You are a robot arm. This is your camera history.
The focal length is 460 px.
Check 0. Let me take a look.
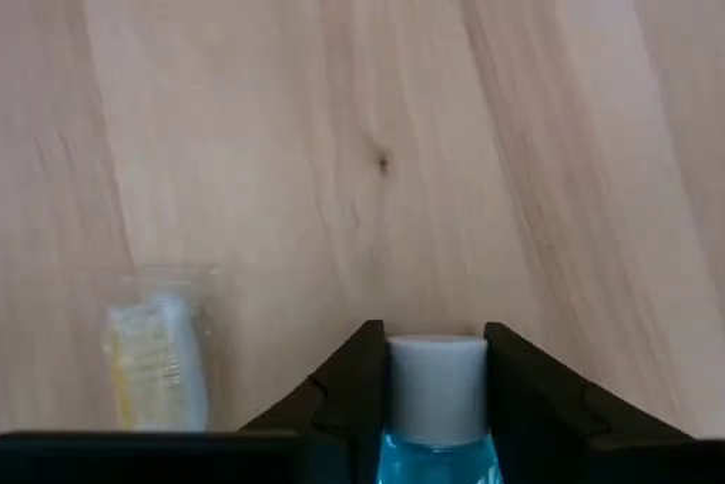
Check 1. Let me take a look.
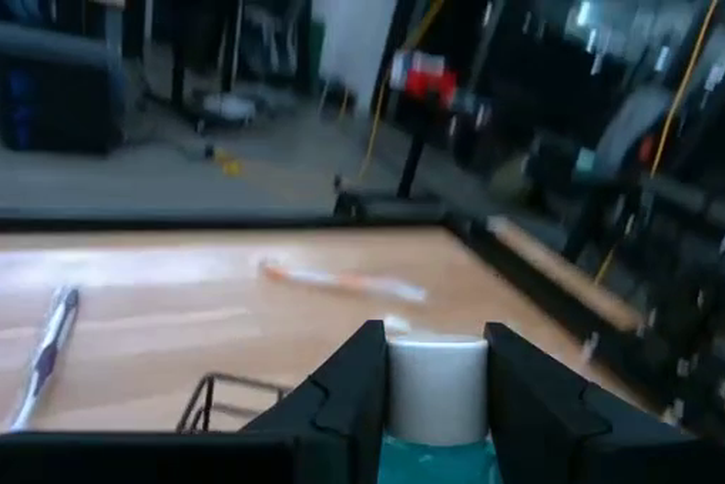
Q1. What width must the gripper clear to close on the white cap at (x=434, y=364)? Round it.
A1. 2 centimeters.

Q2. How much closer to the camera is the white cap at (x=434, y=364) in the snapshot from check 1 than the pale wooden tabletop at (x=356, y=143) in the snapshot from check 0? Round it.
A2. 3 centimeters.

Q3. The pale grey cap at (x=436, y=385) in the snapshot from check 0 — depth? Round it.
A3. 9 centimeters.

